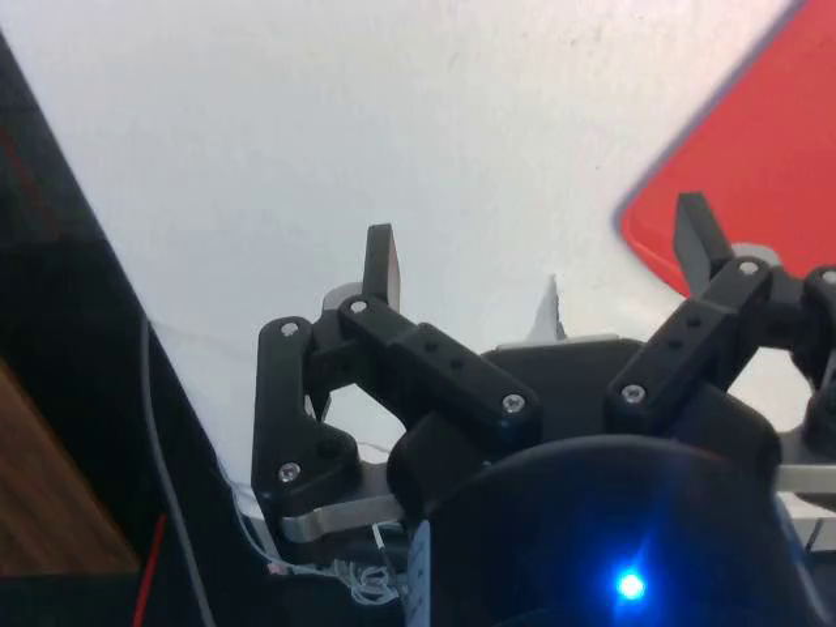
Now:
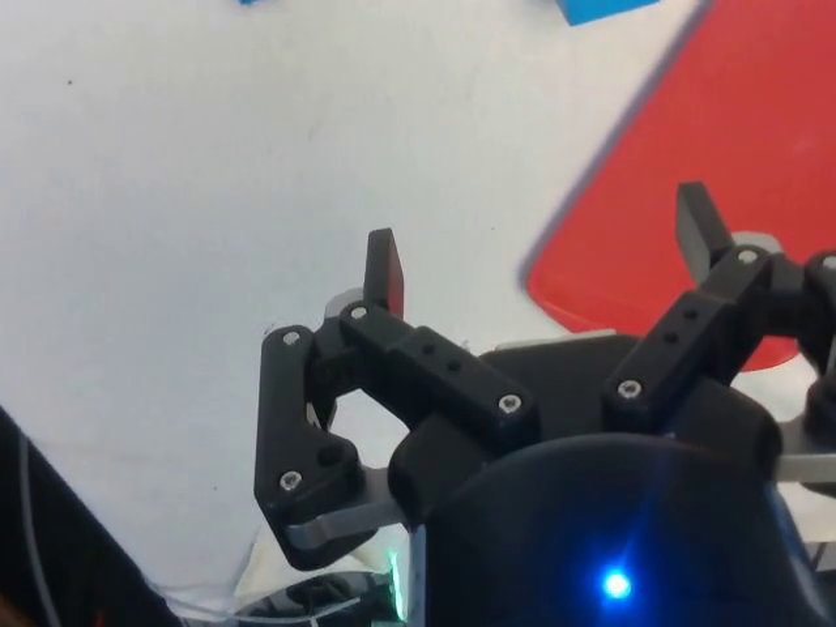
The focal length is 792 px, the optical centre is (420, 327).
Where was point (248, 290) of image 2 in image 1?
[370, 205]
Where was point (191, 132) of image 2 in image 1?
[349, 51]
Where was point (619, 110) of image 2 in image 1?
[730, 67]
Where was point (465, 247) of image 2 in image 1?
[569, 184]
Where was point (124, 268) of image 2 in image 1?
[267, 172]
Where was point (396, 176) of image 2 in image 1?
[519, 110]
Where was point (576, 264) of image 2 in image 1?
[668, 211]
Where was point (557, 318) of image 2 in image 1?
[647, 262]
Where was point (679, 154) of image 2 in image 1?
[779, 115]
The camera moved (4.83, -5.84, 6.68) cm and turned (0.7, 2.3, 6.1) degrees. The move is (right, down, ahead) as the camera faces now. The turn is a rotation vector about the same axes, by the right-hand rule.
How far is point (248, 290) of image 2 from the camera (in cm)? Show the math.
Match in image 1: (370, 205)
Lens distortion: small
Without the rotation = (370, 205) rotated by (-0.7, -2.3, -6.1) degrees = (326, 222)
Shift in x = 326 - 248 = 78 px
Pixels from centre = 326 - 420 = -94 px
Depth = (focal length × move right - pixels from centre × move ahead) / shift = (792 × 4.83 - (-94) × 6.68) / 78 = (3825.36 - (-627.92)) / 78 = 4453.28 / 78 = 57.1 cm
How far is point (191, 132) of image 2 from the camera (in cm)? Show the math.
Match in image 1: (349, 51)
Lens distortion: small
Without the rotation = (349, 51) rotated by (-0.7, -2.3, -6.1) degrees = (289, 71)
Shift in x = 289 - 191 = 98 px
Pixels from centre = 289 - 420 = -131 px
Depth = (focal length × move right - pixels from centre × move ahead) / shift = (792 × 4.83 - (-131) × 6.68) / 98 = (3825.36 - (-875.08)) / 98 = 4700.44 / 98 = 48.0 cm
